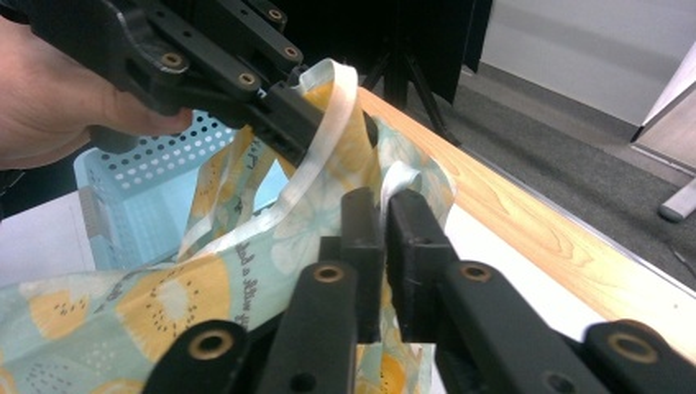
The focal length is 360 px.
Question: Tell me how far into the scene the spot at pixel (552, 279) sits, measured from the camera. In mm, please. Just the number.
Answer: 344

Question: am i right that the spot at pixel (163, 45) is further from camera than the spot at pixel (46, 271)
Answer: no

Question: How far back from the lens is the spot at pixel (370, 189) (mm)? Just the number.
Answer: 112

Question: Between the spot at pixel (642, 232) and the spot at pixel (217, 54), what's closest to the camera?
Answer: spot at pixel (217, 54)

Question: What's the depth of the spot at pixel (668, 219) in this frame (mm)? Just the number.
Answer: 1139

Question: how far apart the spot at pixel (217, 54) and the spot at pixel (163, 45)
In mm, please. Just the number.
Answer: 16

